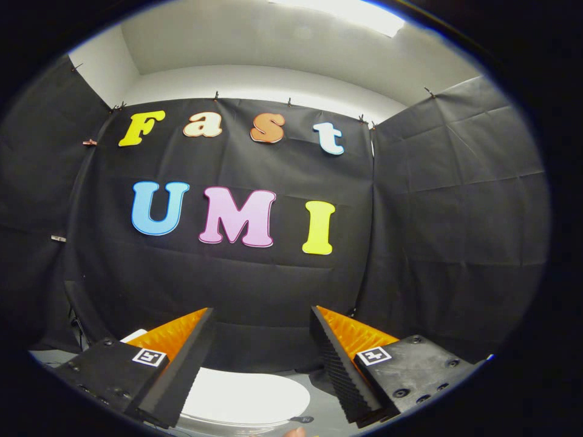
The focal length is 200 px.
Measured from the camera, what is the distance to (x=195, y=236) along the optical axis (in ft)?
2.810

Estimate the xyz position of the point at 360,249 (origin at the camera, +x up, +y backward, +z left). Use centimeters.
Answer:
(-20.2, -108.8, -40.9)

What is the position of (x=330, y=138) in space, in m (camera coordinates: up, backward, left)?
(0.590, -1.157, -0.269)

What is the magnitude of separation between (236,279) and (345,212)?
0.721 meters

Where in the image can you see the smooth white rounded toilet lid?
(243, 398)

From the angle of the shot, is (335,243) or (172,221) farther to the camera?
(335,243)

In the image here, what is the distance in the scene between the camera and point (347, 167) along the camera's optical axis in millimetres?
1173

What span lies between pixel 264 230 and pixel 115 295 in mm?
1009

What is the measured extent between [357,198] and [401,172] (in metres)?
0.350

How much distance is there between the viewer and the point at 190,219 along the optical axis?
0.861 m

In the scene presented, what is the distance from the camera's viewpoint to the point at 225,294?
852mm

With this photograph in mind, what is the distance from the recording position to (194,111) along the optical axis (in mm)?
937

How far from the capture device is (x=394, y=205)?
1049 mm

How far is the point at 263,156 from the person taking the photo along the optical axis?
3.331 ft

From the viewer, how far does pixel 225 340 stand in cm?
80.0

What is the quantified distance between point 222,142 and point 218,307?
39.72 inches
